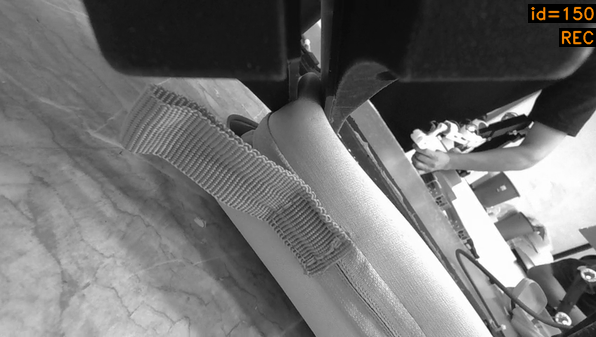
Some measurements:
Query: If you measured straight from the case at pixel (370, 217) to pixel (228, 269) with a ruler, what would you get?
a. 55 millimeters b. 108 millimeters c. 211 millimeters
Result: a.
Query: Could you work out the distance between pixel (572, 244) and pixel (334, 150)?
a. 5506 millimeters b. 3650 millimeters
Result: b.
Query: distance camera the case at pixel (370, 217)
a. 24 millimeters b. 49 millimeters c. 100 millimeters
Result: c.
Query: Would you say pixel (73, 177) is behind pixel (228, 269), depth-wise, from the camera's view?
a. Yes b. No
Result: b.
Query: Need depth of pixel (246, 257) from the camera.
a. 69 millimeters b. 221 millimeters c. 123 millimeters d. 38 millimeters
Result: c.
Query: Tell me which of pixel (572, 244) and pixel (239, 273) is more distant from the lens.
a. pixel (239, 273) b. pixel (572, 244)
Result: b.
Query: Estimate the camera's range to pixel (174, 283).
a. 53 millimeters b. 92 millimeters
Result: b.
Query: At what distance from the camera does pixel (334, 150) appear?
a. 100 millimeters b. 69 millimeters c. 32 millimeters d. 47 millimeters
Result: a.
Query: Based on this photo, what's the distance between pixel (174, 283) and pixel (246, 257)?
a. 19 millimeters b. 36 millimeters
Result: b.
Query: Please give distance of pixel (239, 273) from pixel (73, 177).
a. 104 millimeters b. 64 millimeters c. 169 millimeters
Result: b.
